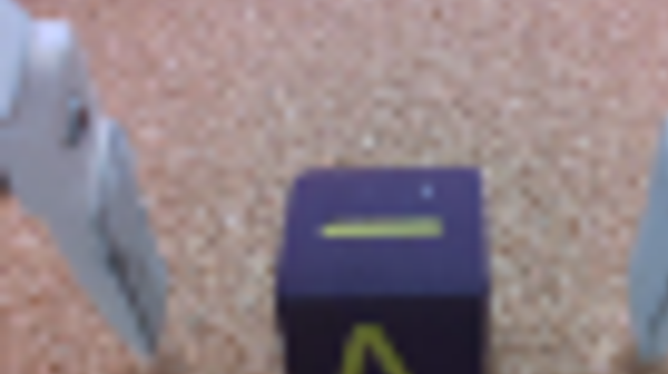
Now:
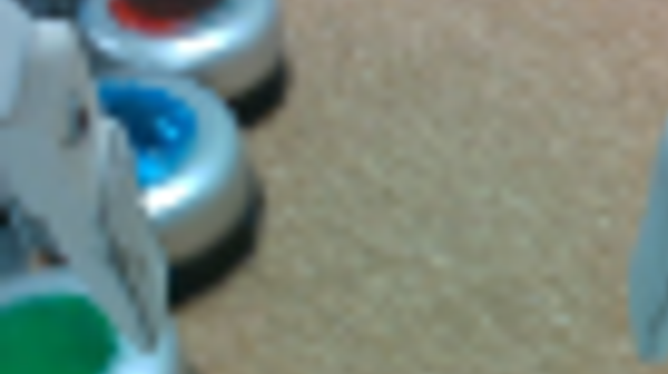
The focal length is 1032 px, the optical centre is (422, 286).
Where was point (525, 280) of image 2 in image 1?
[227, 175]
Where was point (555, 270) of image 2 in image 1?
[269, 173]
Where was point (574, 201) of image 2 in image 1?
[350, 112]
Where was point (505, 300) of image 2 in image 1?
[188, 189]
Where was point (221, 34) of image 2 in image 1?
out of view
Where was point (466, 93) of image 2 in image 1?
out of view
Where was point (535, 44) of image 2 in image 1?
out of view
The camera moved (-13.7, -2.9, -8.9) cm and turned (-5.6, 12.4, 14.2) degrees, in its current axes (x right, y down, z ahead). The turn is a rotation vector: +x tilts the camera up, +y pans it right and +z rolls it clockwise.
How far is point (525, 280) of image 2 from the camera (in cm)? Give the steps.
Match in image 1: (227, 175)
Lens distortion: small
Corrected for the turn = (227, 175) rotated by (5.6, -12.4, -14.2) degrees = (-58, 146)
Parallax in x = -58 - 525 = -583 px
Pixels from centre = -58 - 422 = -480 px
Depth = (focal length × move right - pixels from centre × move ahead) / parallax = (1032 × (-13.7) - (-480) × (-8.9)) / (-583) = (-14138.4 - 4272) / (-583) = -18410.4 / (-583) = 31.6 cm
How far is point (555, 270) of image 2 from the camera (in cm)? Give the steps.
Match in image 1: (269, 173)
Lens distortion: small
Corrected for the turn = (269, 173) rotated by (5.6, -12.4, -14.2) degrees = (-11, 133)
Parallax in x = -11 - 555 = -566 px
Pixels from centre = -11 - 422 = -433 px
Depth = (focal length × move right - pixels from centre × move ahead) / parallax = (1032 × (-13.7) - (-433) × (-8.9)) / (-566) = (-14138.4 - 3853.7) / (-566) = -17992.1 / (-566) = 31.8 cm
